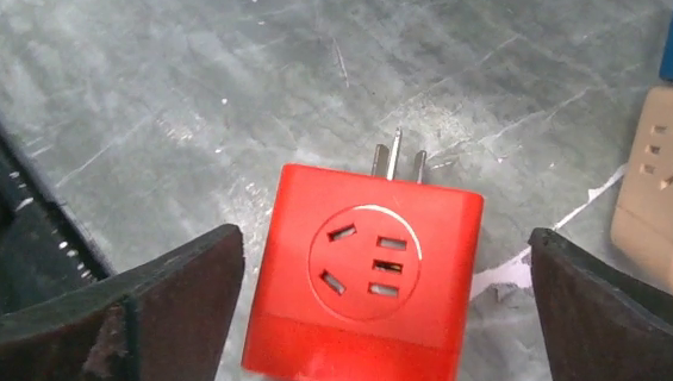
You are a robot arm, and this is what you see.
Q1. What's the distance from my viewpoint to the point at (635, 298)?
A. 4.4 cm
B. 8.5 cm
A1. B

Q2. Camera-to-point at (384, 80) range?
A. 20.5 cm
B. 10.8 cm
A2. A

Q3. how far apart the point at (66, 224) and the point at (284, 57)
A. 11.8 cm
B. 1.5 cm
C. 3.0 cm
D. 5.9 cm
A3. A

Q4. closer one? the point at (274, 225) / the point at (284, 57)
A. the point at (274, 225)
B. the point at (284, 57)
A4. A

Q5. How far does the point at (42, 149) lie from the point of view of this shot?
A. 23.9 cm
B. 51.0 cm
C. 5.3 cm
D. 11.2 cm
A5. A

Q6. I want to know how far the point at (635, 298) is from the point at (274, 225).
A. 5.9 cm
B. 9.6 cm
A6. B

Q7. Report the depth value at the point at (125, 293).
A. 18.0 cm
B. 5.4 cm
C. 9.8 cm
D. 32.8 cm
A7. C

